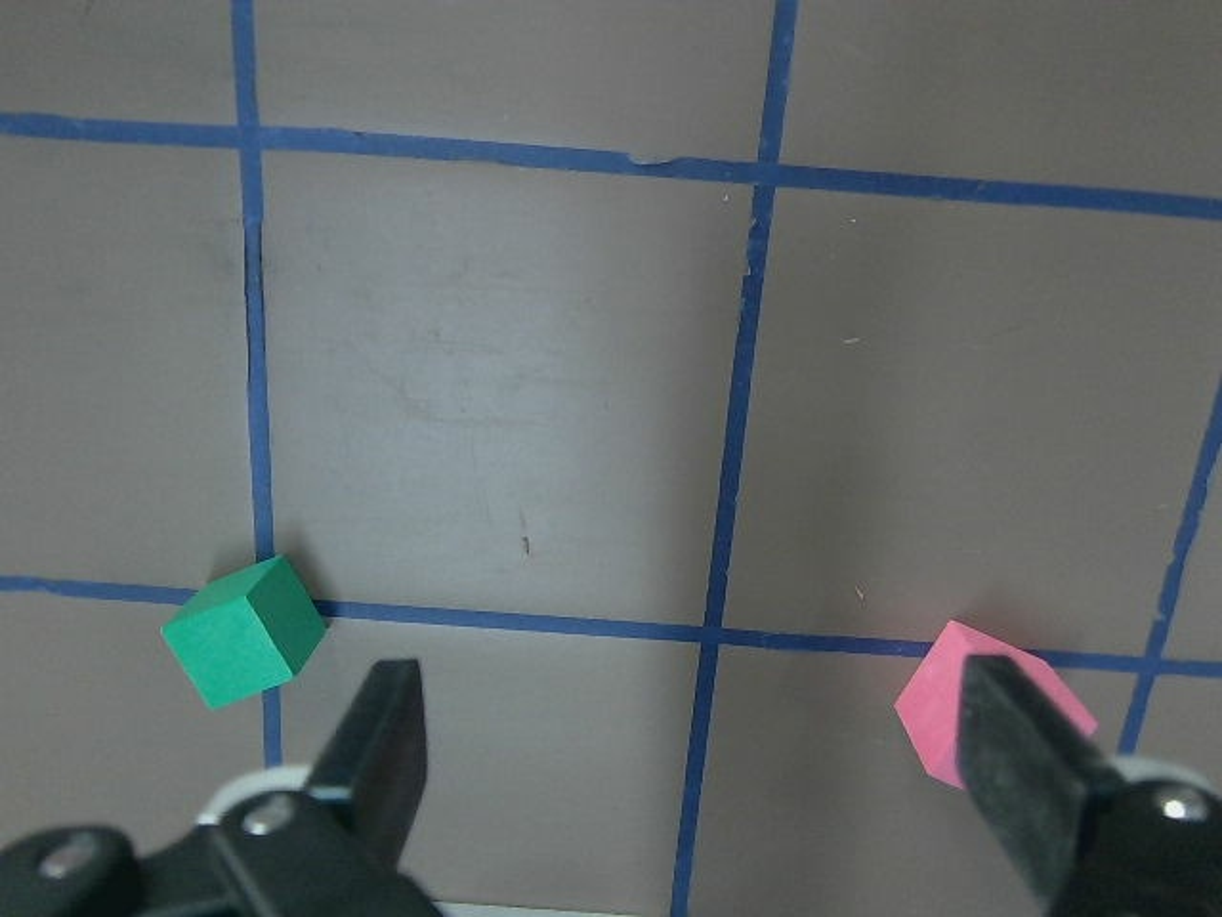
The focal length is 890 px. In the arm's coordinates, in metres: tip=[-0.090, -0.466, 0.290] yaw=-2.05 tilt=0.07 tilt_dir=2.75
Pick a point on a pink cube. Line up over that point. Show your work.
Pink cube: at (927, 705)
Spot straight below the gripper: (659, 373)
Offset right in the image ≈ 0.135 m
Offset up in the image ≈ -0.169 m
Image right, in the arm's axes = (cos(yaw), sin(yaw)) = (cos(-2.05), sin(-2.05)) = (-0.461, -0.887)
Image up, in the arm's axes = (-sin(yaw), cos(yaw)) = (0.887, -0.461)
Move = offset right × image right + offset up × image up = 0.135 × (-0.461, -0.887) + (-0.169) × (0.887, -0.461) = (-0.212, -0.042) m
Goal = tip + move = (-0.090, -0.466) + (-0.212, -0.042) = (-0.302, -0.508) m
Length of the move = √((-0.212)² + (-0.042)²) = 0.216 m
Lined up to begin with (within 0.02 m)? 0.216 ≥ 0.02, so no
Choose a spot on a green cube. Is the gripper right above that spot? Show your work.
Green cube: at (249, 631)
Spot straight below the gripper: (659, 373)
Offset right in the image ≈ -0.198 m
Offset up in the image ≈ -0.113 m
Image right, in the arm's axes = (cos(yaw), sin(yaw)) = (cos(-2.05), sin(-2.05)) = (-0.461, -0.887)
Image up, in the arm's axes = (-sin(yaw), cos(yaw)) = (0.887, -0.461)
Move = offset right × image right + offset up × image up = -0.198 × (-0.461, -0.887) + (-0.113) × (0.887, -0.461) = (-0.009, 0.228) m
Goal = tip + move = (-0.090, -0.466) + (-0.009, 0.228) = (-0.099, -0.238) m
Length of the move = √((-0.009)² + 0.228²) = 0.228 m
Lined up (within 0.02 m)? 0.228 ≥ 0.02, so no
